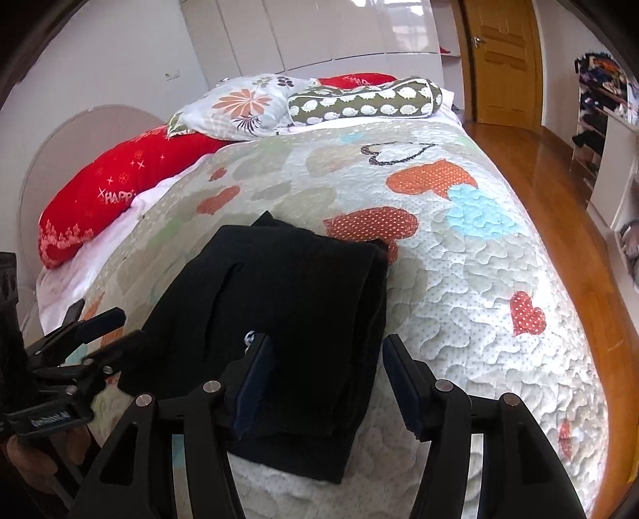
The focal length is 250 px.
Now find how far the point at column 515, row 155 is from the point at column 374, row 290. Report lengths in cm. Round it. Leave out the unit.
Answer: 207
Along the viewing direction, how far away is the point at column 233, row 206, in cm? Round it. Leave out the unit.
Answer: 36
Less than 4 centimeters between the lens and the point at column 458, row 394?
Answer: No
